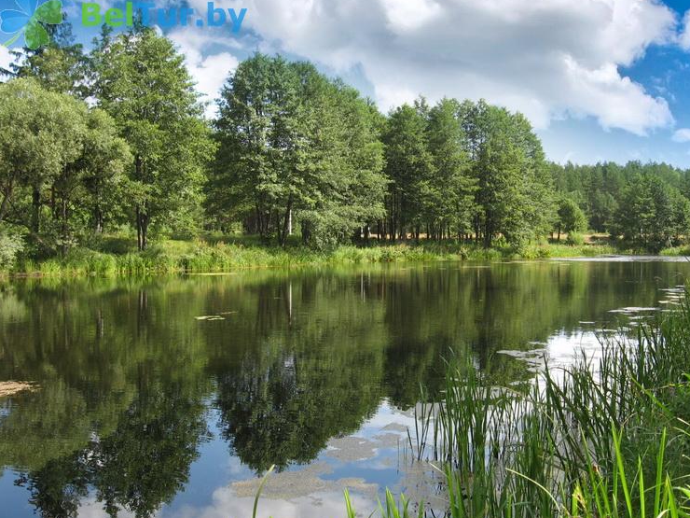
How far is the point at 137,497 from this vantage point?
229 inches

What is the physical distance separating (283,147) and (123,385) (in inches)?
1399

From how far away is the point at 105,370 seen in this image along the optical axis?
11.0m

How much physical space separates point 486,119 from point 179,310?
50.5 m

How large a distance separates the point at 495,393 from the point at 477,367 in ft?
7.26

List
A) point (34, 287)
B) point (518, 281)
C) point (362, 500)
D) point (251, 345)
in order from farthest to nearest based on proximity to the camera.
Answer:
point (518, 281) → point (34, 287) → point (251, 345) → point (362, 500)

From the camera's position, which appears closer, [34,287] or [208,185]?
[34,287]

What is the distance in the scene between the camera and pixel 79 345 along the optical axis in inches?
520

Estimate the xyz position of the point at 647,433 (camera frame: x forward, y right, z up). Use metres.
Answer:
(4.04, 2.21, -1.27)

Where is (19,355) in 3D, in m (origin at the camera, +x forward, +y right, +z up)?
(12.29, -7.07, -2.09)

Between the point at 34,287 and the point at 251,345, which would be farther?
the point at 34,287

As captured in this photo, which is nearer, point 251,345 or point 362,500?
point 362,500

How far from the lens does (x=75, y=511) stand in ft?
18.1

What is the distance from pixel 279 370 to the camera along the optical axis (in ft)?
36.1

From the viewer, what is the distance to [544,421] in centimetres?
494

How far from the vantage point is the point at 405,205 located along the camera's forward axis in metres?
55.2

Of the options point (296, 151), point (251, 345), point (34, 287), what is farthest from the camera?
point (296, 151)

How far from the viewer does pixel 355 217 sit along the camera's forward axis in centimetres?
4602

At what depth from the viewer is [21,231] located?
3131 cm

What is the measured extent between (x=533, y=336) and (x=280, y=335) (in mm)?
6503

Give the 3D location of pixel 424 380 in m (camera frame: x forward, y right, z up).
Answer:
(10.12, 1.45, -2.20)

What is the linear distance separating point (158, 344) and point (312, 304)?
7.65 metres

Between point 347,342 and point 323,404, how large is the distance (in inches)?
192
